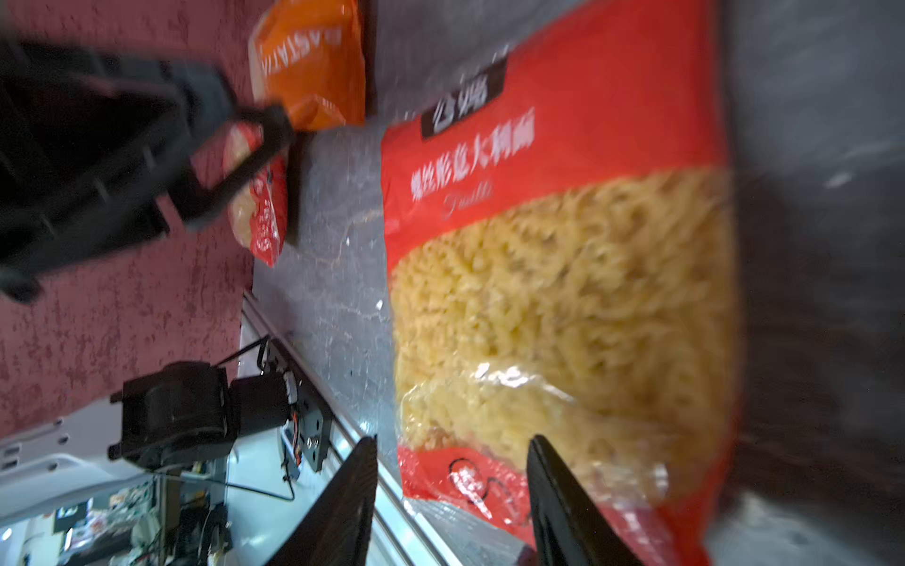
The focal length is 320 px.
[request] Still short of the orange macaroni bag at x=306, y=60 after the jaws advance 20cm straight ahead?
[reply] yes
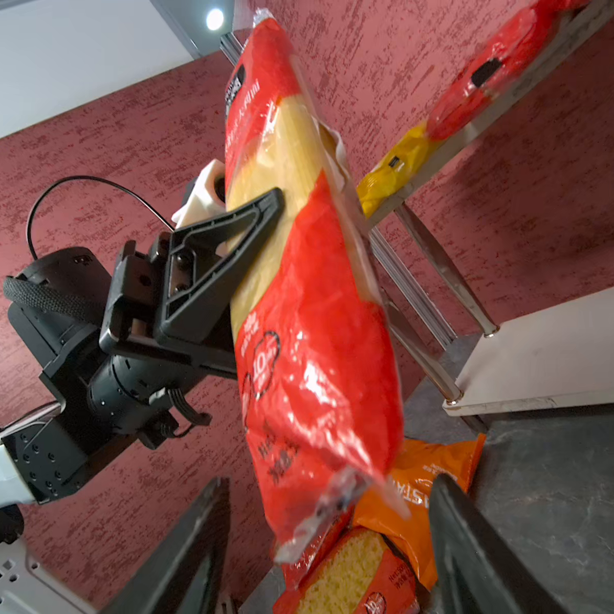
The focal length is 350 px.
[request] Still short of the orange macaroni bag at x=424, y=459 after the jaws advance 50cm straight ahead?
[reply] no
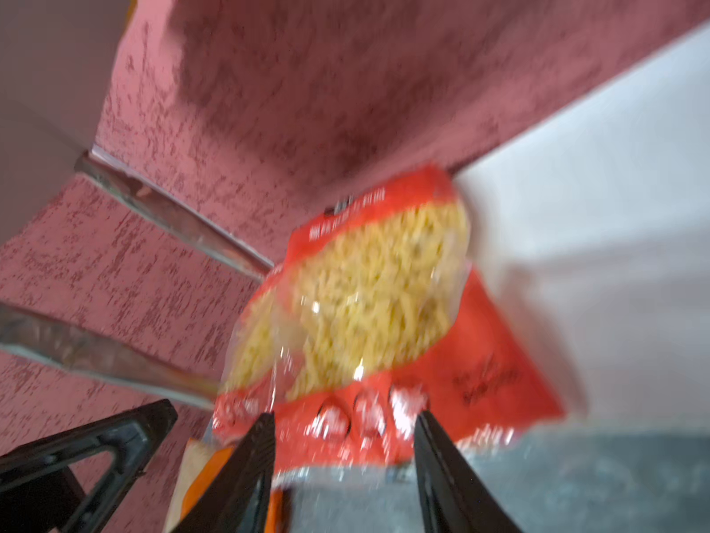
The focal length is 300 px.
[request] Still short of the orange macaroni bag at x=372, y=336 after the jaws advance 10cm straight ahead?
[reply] no
